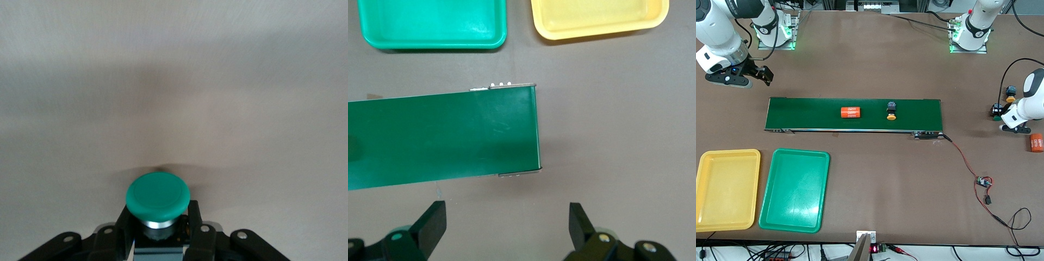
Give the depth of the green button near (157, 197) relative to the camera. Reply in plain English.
Its depth is about 136mm.
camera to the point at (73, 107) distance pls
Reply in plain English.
Depth: 132mm.
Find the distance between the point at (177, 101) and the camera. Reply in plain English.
I'd say 135mm.
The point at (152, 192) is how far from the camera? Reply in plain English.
The point at (152, 192) sits about 139mm away.
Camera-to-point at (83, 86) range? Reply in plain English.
I'd estimate 127mm.
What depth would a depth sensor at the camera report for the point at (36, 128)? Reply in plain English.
136mm, roughly.
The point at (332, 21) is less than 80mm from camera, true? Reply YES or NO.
NO
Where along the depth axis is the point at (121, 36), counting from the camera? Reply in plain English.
Somewhere near 118mm.
